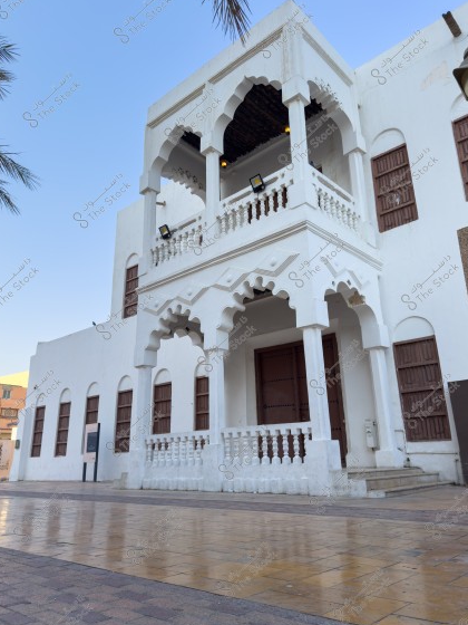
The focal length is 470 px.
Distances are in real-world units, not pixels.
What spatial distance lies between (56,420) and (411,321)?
1296 centimetres

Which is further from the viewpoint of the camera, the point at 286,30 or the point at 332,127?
the point at 332,127

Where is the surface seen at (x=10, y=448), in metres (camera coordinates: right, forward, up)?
(-16.85, 36.12, -10.21)

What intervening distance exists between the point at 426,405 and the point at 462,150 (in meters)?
4.94

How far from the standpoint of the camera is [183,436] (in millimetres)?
9223

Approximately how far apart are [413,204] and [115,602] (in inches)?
361

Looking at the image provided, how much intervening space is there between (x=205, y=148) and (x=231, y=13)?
5461 mm

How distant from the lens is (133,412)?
13.9 m

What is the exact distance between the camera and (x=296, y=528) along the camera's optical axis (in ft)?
13.8

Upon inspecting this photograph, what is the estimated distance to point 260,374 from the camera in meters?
11.6

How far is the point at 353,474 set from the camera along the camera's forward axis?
281 inches

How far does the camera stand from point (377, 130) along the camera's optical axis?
412 inches

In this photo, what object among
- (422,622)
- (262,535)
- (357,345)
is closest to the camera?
(422,622)

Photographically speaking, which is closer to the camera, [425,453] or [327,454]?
[327,454]

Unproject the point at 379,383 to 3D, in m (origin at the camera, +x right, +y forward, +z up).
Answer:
(2.76, 8.98, -1.34)

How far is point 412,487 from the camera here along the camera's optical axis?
7.25m

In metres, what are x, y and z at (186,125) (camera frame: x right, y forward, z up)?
(-1.06, 10.56, 4.18)

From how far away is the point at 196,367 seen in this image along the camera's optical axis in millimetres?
13037

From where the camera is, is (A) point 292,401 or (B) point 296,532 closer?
(B) point 296,532

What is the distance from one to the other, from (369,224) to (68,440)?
40.1 ft

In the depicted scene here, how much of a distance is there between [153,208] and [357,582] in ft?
32.3

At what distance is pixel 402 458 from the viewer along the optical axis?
28.7 feet

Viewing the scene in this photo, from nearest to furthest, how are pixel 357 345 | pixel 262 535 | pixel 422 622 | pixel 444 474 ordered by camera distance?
pixel 422 622 → pixel 262 535 → pixel 444 474 → pixel 357 345
